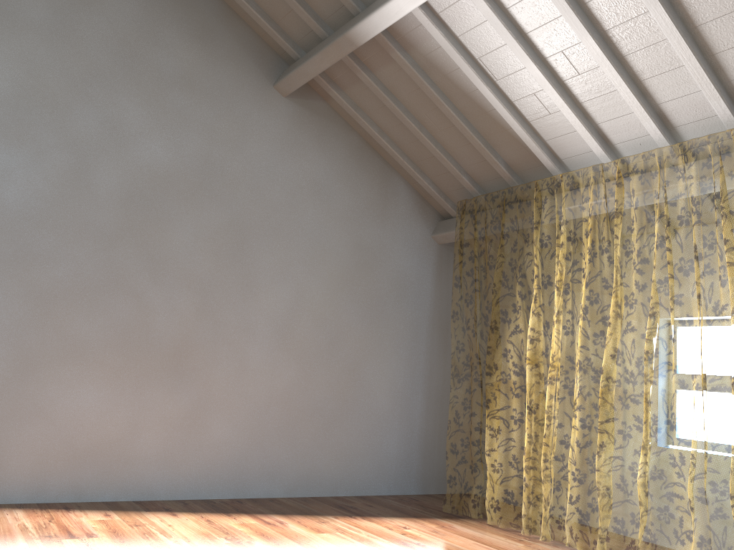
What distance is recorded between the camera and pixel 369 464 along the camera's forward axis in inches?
213

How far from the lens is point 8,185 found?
4.04m

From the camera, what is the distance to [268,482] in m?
4.88

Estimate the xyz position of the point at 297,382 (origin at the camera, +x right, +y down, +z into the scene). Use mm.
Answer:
(-554, 864, 5093)

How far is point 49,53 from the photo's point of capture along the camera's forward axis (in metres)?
4.25

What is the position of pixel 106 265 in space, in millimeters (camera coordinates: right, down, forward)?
(-1779, -66, 4340)

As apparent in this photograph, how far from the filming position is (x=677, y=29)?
134 inches

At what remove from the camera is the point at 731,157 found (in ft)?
36.4

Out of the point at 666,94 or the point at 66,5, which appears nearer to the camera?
the point at 666,94

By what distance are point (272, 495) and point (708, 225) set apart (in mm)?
10153

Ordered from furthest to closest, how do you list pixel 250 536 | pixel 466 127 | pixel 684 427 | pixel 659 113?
pixel 684 427, pixel 466 127, pixel 659 113, pixel 250 536

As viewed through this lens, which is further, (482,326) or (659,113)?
(482,326)

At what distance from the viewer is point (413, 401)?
18.8 feet

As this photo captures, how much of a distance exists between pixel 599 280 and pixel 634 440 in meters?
3.32

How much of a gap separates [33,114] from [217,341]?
6.45 ft

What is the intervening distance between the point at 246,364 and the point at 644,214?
9573 mm

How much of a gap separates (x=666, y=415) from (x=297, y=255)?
940cm

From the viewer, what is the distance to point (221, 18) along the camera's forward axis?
16.4ft

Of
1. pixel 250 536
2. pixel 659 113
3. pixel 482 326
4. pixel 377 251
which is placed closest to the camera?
pixel 250 536

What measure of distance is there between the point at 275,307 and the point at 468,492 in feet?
36.7

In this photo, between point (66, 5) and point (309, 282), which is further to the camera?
point (309, 282)

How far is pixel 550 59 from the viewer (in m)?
4.04

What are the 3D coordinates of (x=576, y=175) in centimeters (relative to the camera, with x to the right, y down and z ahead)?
(454, -215, 1375)
